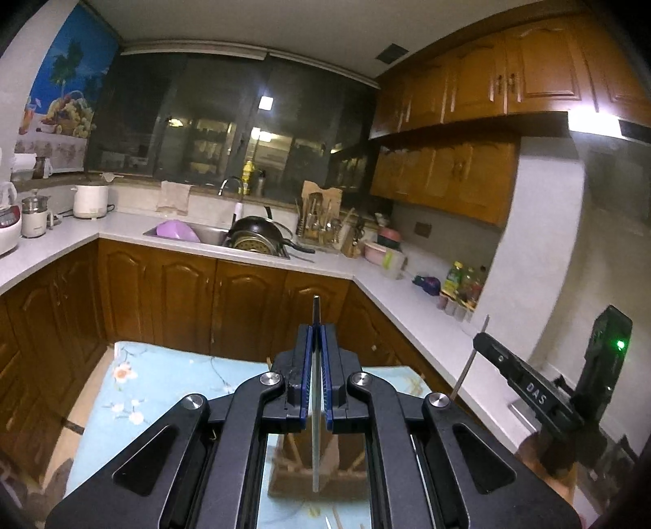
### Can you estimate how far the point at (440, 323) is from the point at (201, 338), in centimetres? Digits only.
121.3

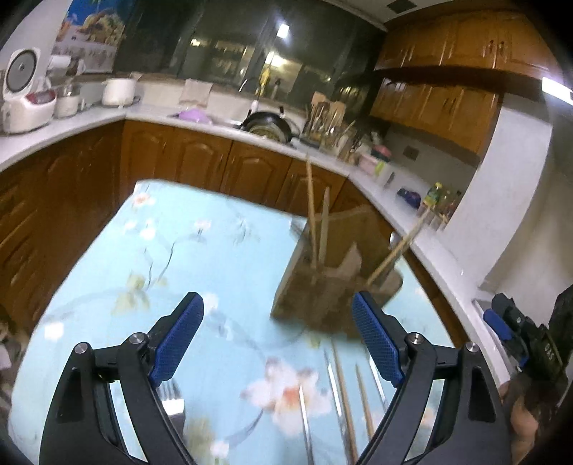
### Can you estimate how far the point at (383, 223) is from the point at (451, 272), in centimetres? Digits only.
36.7

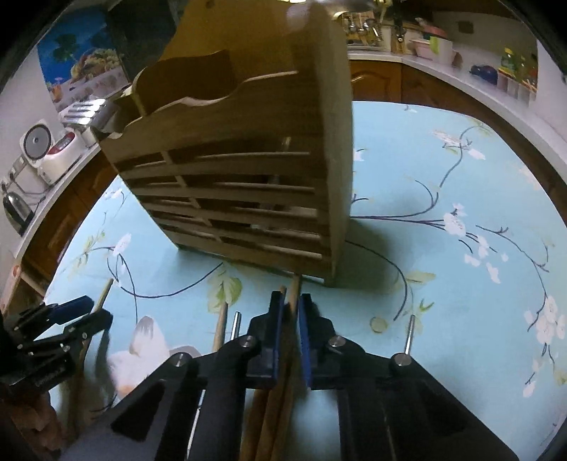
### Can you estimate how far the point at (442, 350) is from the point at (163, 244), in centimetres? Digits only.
23.4

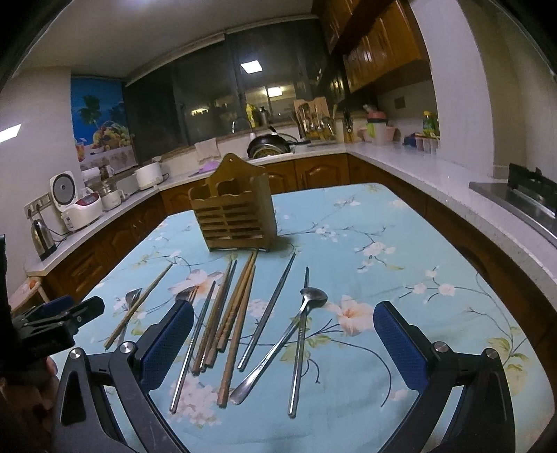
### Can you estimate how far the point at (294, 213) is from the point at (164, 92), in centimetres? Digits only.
230.6

